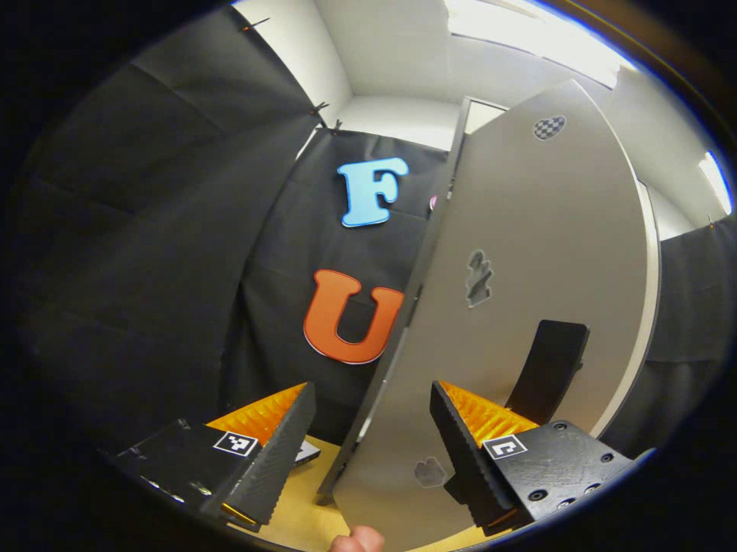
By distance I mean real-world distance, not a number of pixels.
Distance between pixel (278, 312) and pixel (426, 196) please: 0.686 m.
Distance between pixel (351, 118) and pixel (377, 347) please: 1.708 m.
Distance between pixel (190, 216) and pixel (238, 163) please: 0.233 m.
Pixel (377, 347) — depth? 0.735 m.
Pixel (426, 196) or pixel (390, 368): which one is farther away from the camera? Pixel (426, 196).
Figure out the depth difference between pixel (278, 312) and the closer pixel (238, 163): 0.158 m.
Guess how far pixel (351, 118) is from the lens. 1.432 m.
